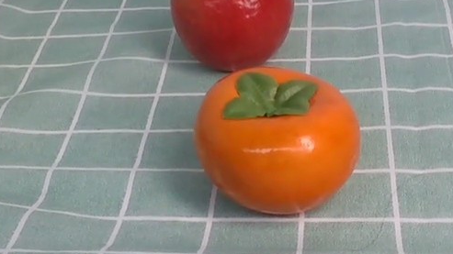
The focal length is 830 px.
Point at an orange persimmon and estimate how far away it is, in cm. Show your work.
Pixel: (276, 130)
Endpoints: (195, 121), (357, 161)
Size in the image = √((357 − 195)² + (161 − 121)²) = 167 px
Physical size ≈ 8.3 cm
Distance = focal length × physical size / size in the image = 830 × 8.3 / 167 = 41.3 cm
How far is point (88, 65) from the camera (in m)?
0.578
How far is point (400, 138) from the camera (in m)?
0.482
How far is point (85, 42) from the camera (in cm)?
60.6
